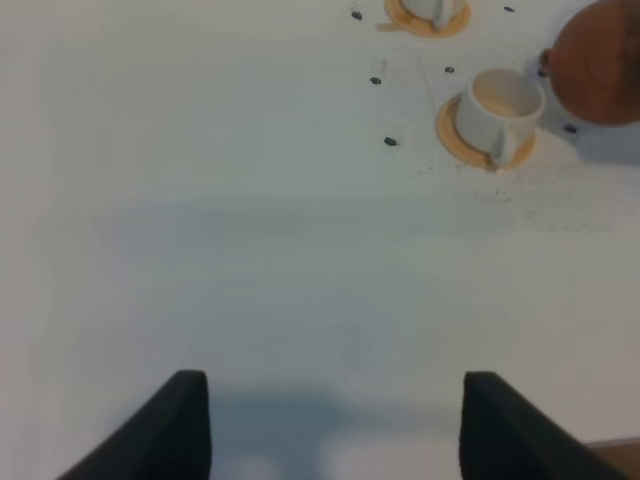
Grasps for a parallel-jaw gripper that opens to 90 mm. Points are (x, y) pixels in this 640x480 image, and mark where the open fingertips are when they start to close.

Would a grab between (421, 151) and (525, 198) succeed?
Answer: No

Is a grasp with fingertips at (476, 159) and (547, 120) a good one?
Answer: Yes

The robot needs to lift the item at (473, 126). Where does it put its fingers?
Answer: [[439, 119], [546, 137]]

